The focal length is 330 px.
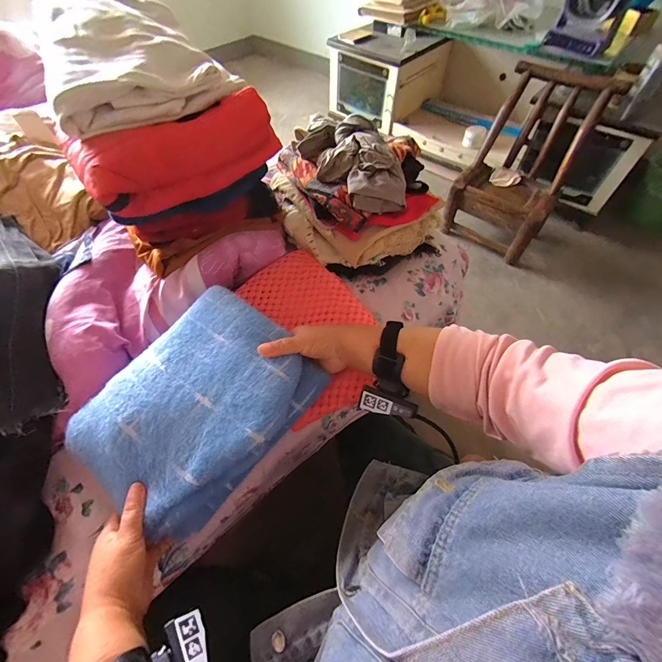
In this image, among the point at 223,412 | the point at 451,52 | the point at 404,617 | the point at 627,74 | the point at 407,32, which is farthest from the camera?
the point at 451,52

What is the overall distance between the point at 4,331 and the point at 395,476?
0.551 metres

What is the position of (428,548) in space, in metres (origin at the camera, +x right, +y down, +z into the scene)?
(0.071, 0.159, 0.244)

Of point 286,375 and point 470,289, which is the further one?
point 470,289

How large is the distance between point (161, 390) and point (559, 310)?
4.200 ft

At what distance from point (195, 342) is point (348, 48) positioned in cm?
183.2

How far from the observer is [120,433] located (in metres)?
0.370

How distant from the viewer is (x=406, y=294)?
1.841 ft

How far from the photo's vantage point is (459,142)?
158.6 cm

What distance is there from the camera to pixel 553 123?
1.211 m

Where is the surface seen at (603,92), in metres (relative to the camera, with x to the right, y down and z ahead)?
(0.907, -0.794, 1.110)

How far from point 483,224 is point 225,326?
4.040 feet

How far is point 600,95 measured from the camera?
1.120m

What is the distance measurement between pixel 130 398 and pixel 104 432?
43mm

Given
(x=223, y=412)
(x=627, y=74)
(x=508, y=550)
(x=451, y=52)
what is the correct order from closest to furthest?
(x=508, y=550)
(x=223, y=412)
(x=627, y=74)
(x=451, y=52)

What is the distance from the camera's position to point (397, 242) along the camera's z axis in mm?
534

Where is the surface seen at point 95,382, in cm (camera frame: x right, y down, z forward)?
(-31.3, 6.8, 44.4)

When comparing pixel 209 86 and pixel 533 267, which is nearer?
pixel 209 86

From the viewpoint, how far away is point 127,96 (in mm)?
372

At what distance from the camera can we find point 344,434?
0.733 m

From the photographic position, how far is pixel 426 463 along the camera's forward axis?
54.3 centimetres

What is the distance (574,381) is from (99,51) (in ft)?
1.894

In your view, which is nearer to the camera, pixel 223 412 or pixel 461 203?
pixel 223 412
